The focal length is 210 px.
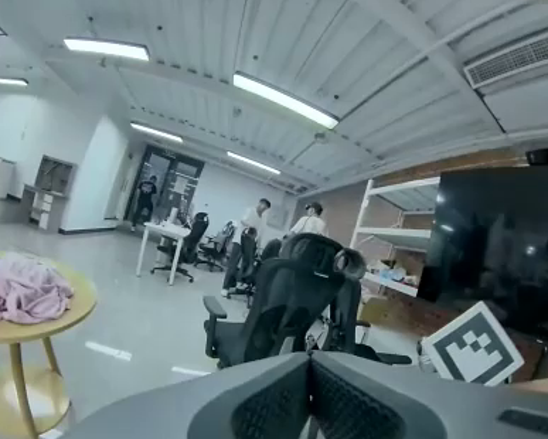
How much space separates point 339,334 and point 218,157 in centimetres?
478.6

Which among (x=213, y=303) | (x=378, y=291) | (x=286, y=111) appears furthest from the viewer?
(x=286, y=111)

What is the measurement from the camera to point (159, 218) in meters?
3.495

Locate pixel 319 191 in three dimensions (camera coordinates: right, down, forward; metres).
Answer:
(1.025, -0.651, 4.841)

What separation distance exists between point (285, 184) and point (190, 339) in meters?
4.113

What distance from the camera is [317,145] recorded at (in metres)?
3.678

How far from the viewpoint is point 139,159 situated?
16.725 feet

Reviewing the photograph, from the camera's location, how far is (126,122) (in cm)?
424.8

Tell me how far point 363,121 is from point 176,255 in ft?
10.206

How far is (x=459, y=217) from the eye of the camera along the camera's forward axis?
0.789 m

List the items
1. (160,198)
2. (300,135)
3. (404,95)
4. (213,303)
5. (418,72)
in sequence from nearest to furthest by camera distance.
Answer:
1. (213,303)
2. (418,72)
3. (404,95)
4. (300,135)
5. (160,198)

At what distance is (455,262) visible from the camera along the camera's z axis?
747 millimetres

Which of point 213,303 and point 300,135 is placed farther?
point 300,135

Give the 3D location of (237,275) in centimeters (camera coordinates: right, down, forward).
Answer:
(-57.4, 84.0, 318.5)

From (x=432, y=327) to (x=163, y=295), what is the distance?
2.979m

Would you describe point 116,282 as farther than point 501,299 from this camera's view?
Yes

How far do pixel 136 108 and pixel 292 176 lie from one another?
3785 mm

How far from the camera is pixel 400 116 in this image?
2.202 meters

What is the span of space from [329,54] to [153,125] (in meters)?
3.980

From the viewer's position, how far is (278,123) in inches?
135.93

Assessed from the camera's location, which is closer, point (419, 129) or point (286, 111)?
point (419, 129)

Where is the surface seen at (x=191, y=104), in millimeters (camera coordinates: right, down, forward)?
(-1465, -2038, 3581)

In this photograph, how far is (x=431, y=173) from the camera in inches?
84.01
